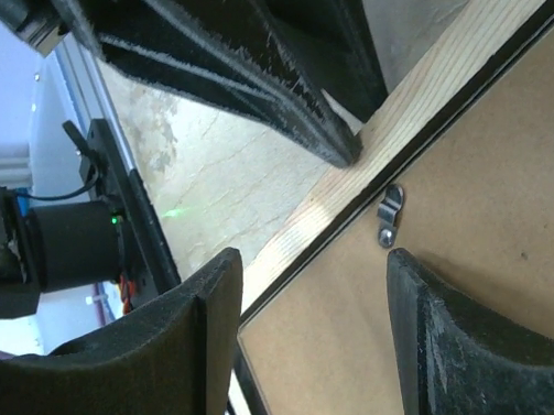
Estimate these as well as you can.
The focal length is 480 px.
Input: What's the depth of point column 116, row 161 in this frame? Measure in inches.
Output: Around 15.1 in.
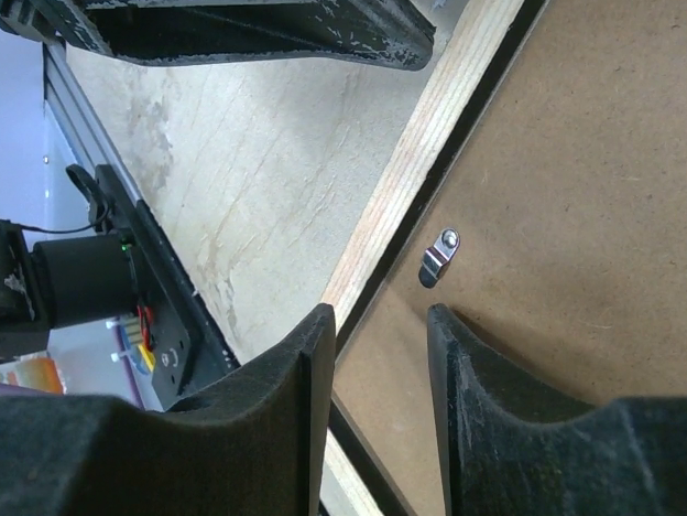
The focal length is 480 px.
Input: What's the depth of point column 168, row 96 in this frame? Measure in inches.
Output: Around 12.3 in.
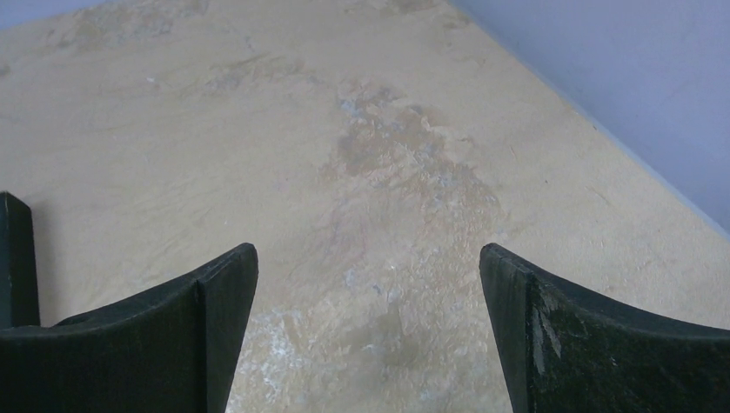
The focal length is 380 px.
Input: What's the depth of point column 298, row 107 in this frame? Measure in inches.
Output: Around 11.7 in.
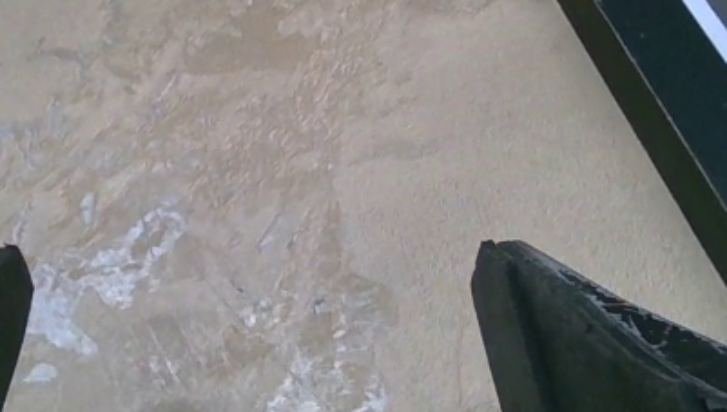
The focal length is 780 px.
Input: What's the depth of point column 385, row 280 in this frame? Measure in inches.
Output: Around 7.8 in.
